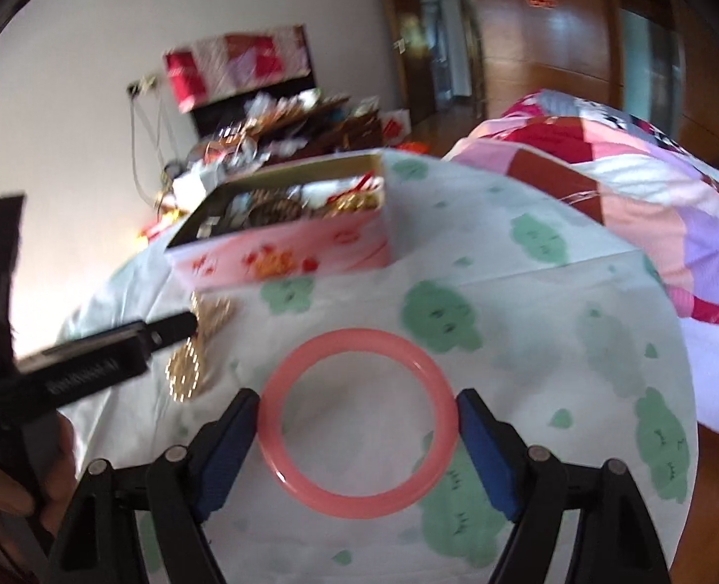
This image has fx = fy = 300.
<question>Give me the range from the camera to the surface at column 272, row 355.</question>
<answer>Looks like 0.182 m.</answer>
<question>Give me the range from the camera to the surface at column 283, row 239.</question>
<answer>Looks like 0.212 m.</answer>
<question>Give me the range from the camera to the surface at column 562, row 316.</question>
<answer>Looks like 0.157 m.</answer>
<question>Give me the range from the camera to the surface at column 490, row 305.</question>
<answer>Looks like 0.178 m.</answer>
